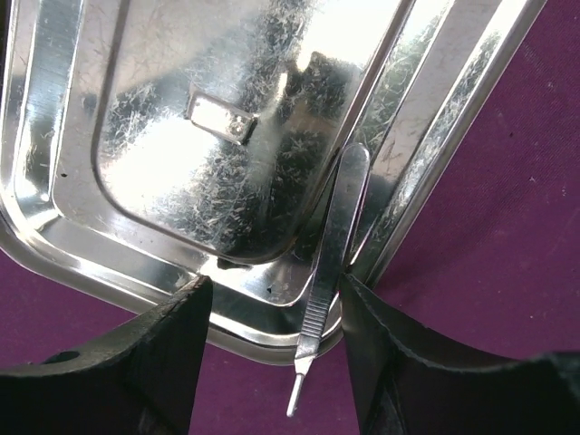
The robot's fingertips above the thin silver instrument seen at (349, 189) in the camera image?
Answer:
No.
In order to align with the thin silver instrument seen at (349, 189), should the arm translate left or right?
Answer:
Relative to the end effector, the thin silver instrument seen at (349, 189) falls on the right.
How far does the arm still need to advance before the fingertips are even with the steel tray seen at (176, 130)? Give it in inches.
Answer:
The remaining forward travel before the fingers are even with the steel tray seen at (176, 130) is 1.5in.
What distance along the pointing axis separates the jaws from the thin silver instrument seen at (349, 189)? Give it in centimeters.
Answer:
Along the gripper's pointing direction, the thin silver instrument seen at (349, 189) lies ahead of the fingertips by 2.0cm.
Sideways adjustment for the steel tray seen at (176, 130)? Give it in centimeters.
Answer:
The horizontal offset in the image from the tool tip to the steel tray seen at (176, 130) is 3.9cm to the left.
